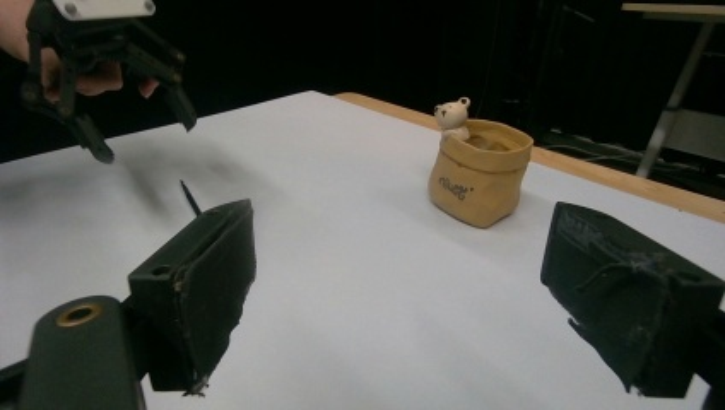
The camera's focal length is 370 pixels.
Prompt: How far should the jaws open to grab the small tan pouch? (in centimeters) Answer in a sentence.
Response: The true width of the small tan pouch is 7.4cm.

